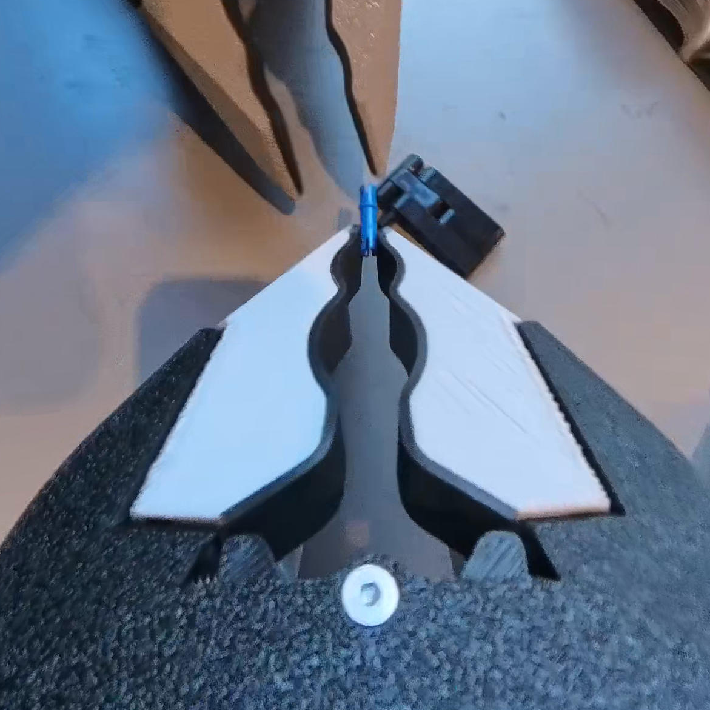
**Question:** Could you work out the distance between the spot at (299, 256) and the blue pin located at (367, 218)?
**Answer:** Going straight from the spot at (299, 256) to the blue pin located at (367, 218) covers 4.2 centimetres.

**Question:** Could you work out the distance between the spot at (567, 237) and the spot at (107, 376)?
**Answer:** Going straight from the spot at (567, 237) to the spot at (107, 376) covers 17.0 centimetres.

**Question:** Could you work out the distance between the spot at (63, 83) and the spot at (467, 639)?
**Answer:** Going straight from the spot at (63, 83) to the spot at (467, 639) covers 20.6 centimetres.

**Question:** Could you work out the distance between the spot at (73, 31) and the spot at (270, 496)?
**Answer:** Going straight from the spot at (73, 31) to the spot at (270, 496) covers 19.7 centimetres.

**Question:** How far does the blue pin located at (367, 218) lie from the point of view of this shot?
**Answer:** From the viewpoint of this photo, the blue pin located at (367, 218) is 13.4 centimetres away.

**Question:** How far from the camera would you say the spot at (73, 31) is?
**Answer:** Along the camera's viewing axis, the spot at (73, 31) is 17.0 centimetres out.

